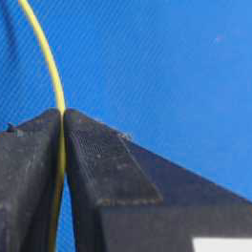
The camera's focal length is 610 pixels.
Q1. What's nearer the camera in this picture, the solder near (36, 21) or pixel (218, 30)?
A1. solder near (36, 21)

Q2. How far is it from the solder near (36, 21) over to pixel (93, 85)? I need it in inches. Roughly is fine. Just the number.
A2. 1

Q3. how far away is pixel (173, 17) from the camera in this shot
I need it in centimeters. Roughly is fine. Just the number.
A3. 19

